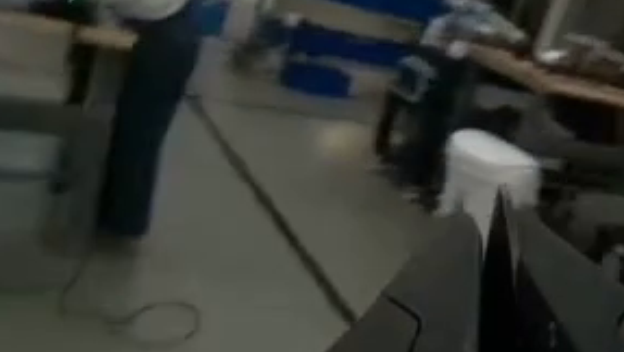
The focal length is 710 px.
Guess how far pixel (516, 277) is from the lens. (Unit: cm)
8.5 cm.
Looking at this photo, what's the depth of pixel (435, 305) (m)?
0.073 m.
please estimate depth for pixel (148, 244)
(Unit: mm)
2793 mm.
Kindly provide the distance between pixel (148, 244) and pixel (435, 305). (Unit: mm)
2797 mm.
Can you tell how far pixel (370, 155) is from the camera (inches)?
178.3 in.
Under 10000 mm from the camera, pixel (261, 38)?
Yes.
